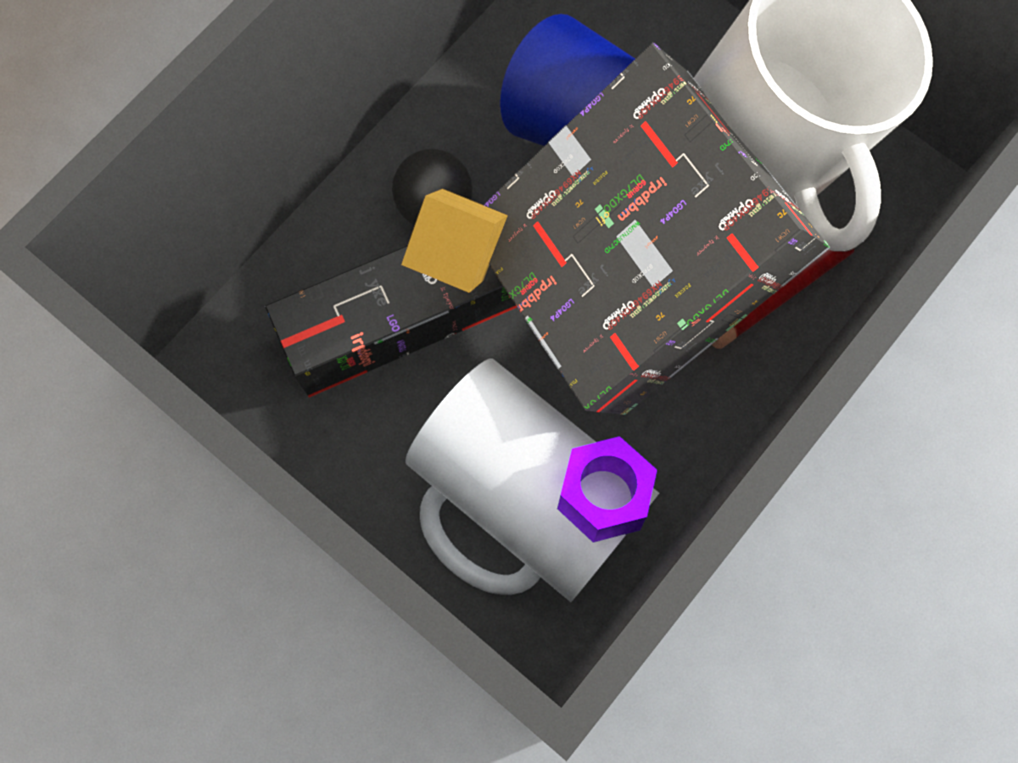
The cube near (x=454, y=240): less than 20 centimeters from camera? No
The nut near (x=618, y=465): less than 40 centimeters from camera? No
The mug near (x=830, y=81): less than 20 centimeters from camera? No
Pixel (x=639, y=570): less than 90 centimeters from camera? Yes
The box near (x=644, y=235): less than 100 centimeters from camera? Yes
